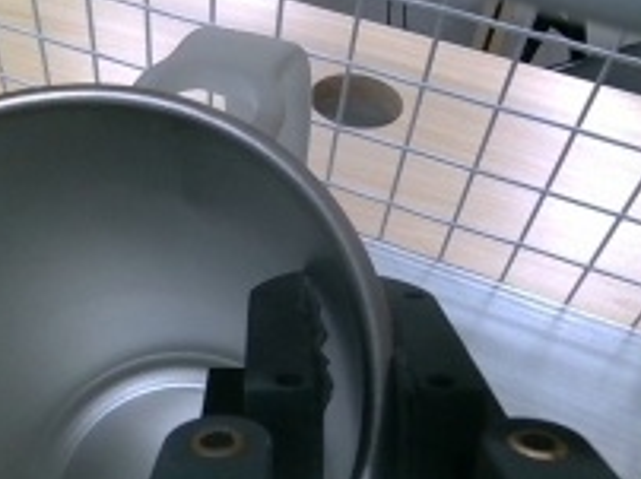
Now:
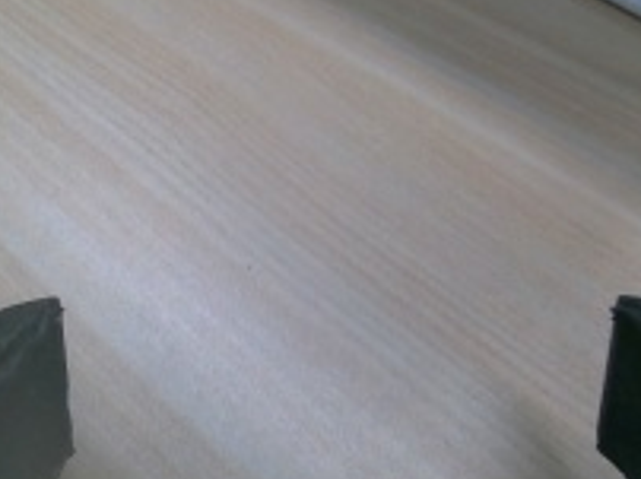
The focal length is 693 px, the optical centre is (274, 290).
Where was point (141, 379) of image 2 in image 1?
out of view
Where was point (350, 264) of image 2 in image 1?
out of view
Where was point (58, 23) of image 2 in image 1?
out of view
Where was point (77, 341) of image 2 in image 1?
out of view
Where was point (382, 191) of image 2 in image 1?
out of view
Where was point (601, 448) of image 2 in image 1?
out of view
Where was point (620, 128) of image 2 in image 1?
out of view
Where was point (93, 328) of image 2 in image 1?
out of view
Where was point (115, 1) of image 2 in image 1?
out of view
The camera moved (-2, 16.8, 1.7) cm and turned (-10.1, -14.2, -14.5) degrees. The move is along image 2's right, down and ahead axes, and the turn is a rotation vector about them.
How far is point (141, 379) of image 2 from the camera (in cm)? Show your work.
Same point in image 1: out of view, so can't triangulate
Estimated depth ≈ 12.0 cm
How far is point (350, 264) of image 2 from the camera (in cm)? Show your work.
Same point in image 1: out of view, so can't triangulate
Estimated depth ≈ 13.1 cm
